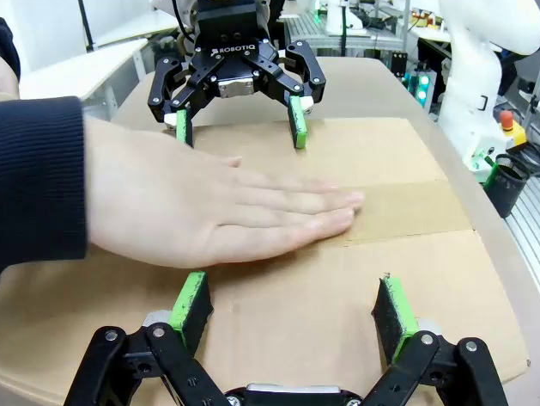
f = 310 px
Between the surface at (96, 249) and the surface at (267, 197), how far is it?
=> 121 mm.
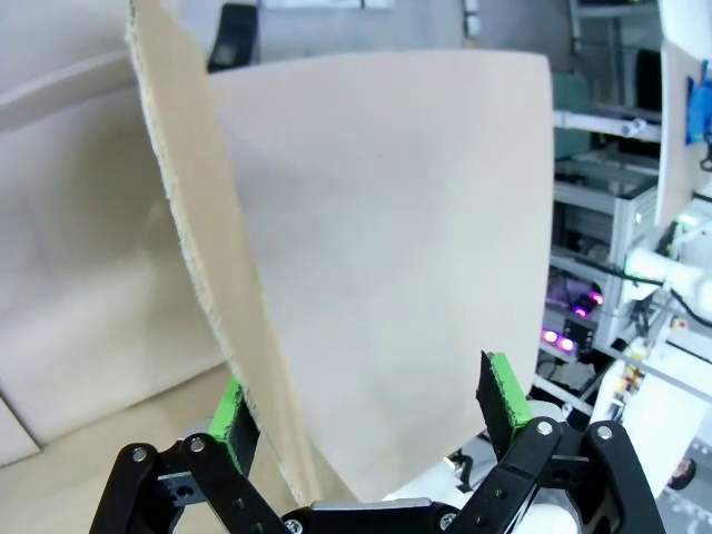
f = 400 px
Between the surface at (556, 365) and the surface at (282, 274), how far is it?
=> 2188 mm.
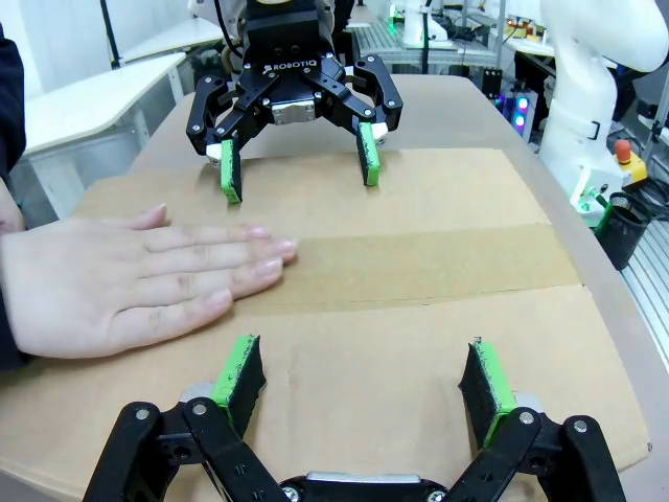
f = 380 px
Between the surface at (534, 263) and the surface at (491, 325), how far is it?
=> 52 mm.
